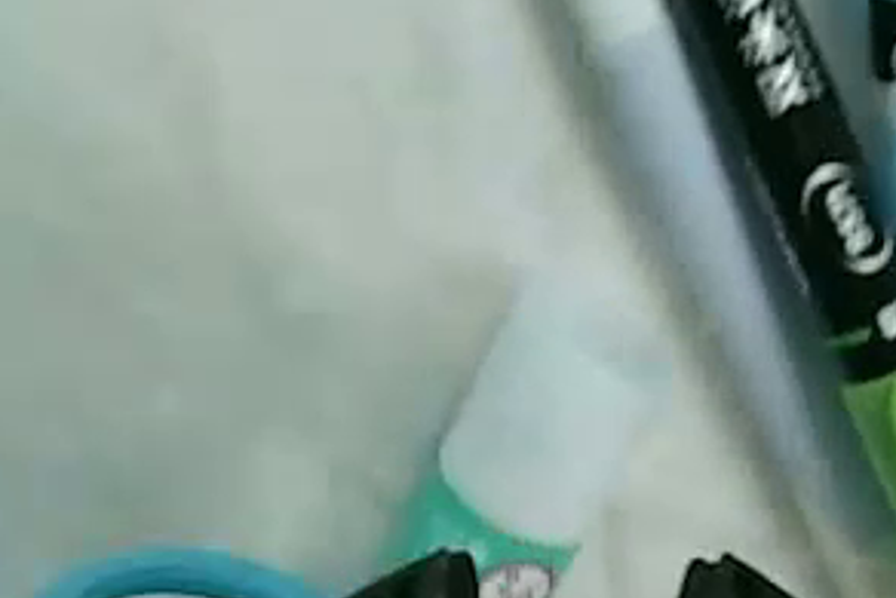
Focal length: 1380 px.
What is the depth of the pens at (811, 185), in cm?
15.9
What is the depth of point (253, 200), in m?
0.177
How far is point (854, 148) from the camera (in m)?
0.157
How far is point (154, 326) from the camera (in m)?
0.184
